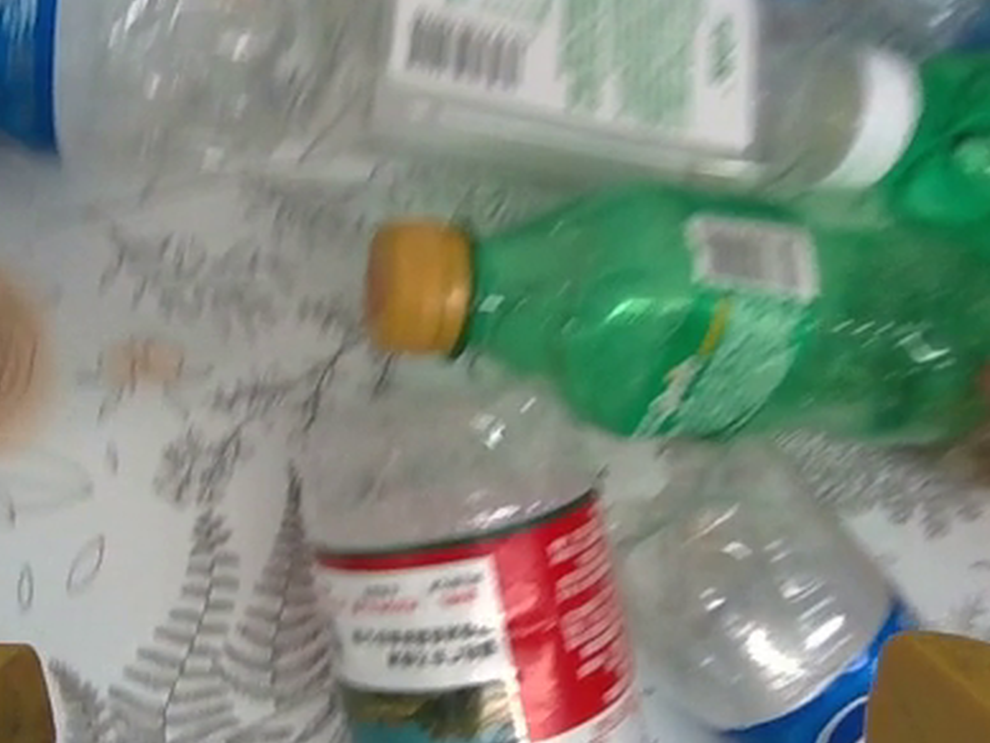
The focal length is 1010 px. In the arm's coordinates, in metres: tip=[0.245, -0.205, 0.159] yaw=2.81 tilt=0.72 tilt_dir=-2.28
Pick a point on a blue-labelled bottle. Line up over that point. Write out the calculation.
Blue-labelled bottle: at (794, 682)
Going straight down, the gripper lands at: (264, 598)
Gap right in the image ≈ 0.108 m
Gap up in the image ≈ -0.019 m
Image right, in the arm's axes = (cos(yaw), sin(yaw)) = (cos(2.81), sin(2.81)) = (-0.946, 0.326)
Image up, in the arm's axes = (-sin(yaw), cos(yaw)) = (-0.326, -0.946)
Move = gap right × image right + gap up × image up = 0.108 × (-0.946, 0.326) + (-0.019) × (-0.326, -0.946) = (-0.096, 0.053) m
Target = tip + move = (0.245, -0.205) + (-0.096, 0.053) = (0.149, -0.152) m
Length of the move = √((-0.096)² + 0.053²) = 0.110 m
Lined up before moving (within 0.02 m)? 0.110 ≥ 0.02, so no
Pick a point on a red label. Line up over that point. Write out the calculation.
Red label: at (488, 726)
Going straight down, the gripper lands at: (264, 598)
Gap right in the image ≈ 0.033 m
Gap up in the image ≈ -0.020 m
Image right, in the arm's axes = (cos(yaw), sin(yaw)) = (cos(2.81), sin(2.81)) = (-0.946, 0.326)
Image up, in the arm's axes = (-sin(yaw), cos(yaw)) = (-0.326, -0.946)
Move = gap right × image right + gap up × image up = 0.033 × (-0.946, 0.326) + (-0.020) × (-0.326, -0.946) = (-0.025, 0.030) m
Target = tip + move = (0.245, -0.205) + (-0.025, 0.030) = (0.220, -0.175) m
Length of the move = √((-0.025)² + 0.030²) = 0.039 m
Lined up before moving (within 0.02 m)? 0.039 ≥ 0.02, so no
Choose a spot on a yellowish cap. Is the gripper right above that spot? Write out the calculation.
Yellowish cap: at (419, 289)
Going straight down, the gripper lands at: (264, 598)
Gap right in the image ≈ 0.026 m
Gap up in the image ≈ 0.065 m
Image right, in the arm's axes = (cos(yaw), sin(yaw)) = (cos(2.81), sin(2.81)) = (-0.946, 0.326)
Image up, in the arm's axes = (-sin(yaw), cos(yaw)) = (-0.326, -0.946)
Move = gap right × image right + gap up × image up = 0.026 × (-0.946, 0.326) + 0.065 × (-0.326, -0.946) = (-0.046, -0.053) m
Target = tip + move = (0.245, -0.205) + (-0.046, -0.053) = (0.199, -0.258) m
Length of the move = √((-0.046)² + (-0.053)²) = 0.070 m
Lined up (within 0.02 m)? 0.070 ≥ 0.02, so no
